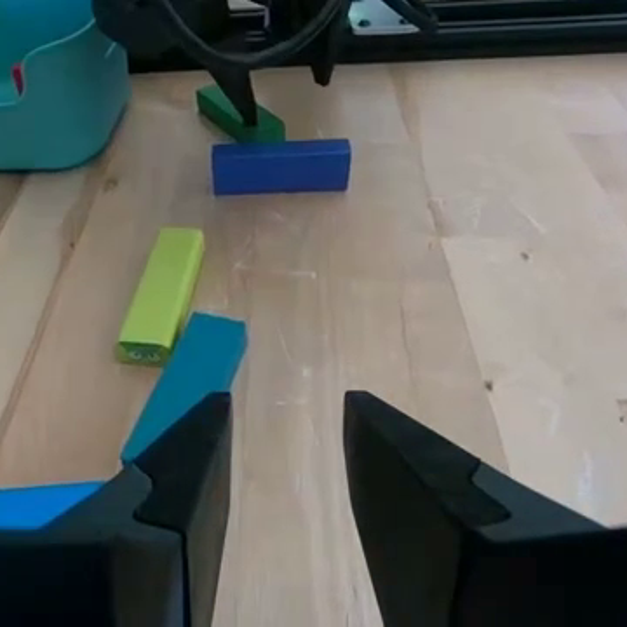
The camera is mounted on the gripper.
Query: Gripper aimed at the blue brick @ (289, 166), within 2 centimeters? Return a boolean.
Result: False
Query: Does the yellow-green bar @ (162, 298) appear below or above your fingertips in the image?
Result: Above
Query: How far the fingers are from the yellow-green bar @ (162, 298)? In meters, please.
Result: 0.15 meters
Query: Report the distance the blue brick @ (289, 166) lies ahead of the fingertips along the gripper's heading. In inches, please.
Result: 9 inches
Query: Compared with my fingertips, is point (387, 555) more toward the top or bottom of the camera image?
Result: Bottom
